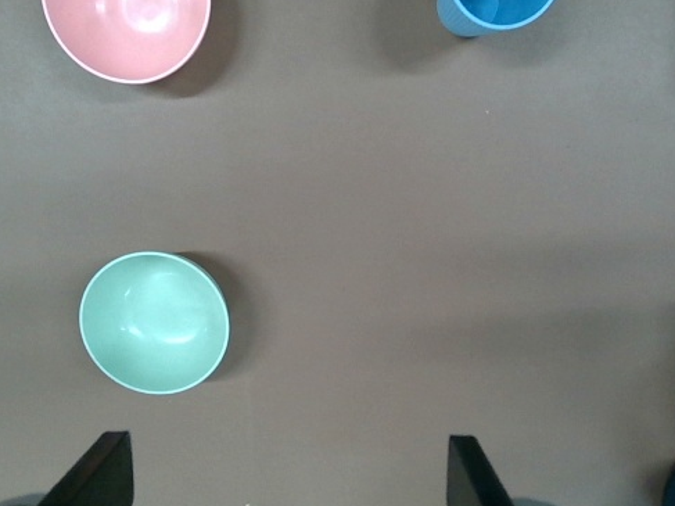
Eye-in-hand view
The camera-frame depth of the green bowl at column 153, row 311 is 52.9 cm.
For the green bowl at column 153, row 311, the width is 13.4 cm.
